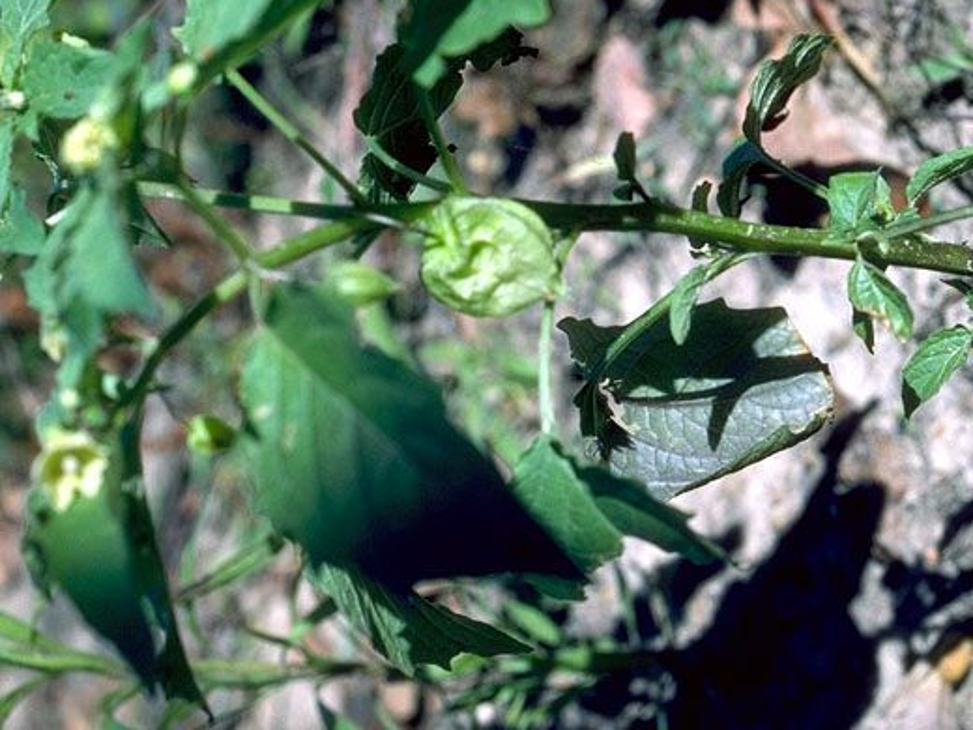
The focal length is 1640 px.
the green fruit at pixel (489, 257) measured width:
25 millimetres
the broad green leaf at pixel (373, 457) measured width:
39 millimetres
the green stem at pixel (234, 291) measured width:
4 millimetres
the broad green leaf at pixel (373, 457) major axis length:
76 millimetres
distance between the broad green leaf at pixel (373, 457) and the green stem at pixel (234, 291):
50 millimetres
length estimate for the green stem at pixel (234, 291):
63 millimetres
